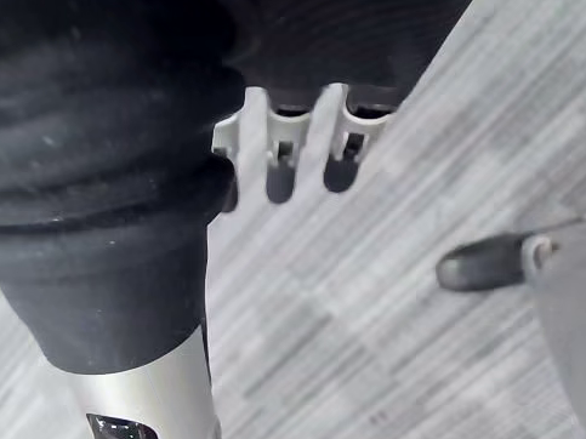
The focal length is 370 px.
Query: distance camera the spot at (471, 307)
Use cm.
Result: Around 54.0cm.
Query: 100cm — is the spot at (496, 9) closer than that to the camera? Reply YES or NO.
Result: YES.
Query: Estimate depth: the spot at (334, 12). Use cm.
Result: Around 8.1cm.
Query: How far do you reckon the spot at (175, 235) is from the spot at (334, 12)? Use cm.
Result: Around 5.7cm.
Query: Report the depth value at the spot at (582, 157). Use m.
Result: Around 0.527m.
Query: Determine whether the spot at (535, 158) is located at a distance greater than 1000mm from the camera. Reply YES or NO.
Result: NO.
